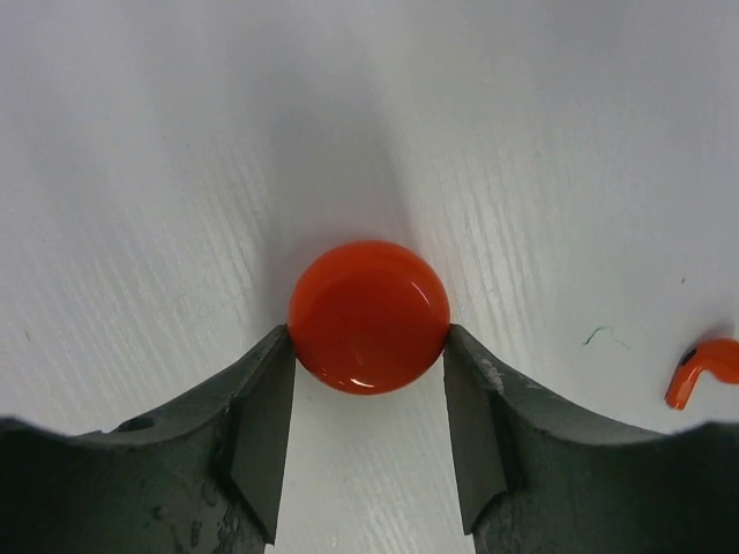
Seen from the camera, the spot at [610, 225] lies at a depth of 14.1 cm.
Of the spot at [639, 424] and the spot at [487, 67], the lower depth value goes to the spot at [487, 67].
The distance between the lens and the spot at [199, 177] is 13.1 cm.
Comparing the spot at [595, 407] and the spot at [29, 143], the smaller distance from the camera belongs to the spot at [29, 143].
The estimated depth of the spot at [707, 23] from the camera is 12.3 cm.
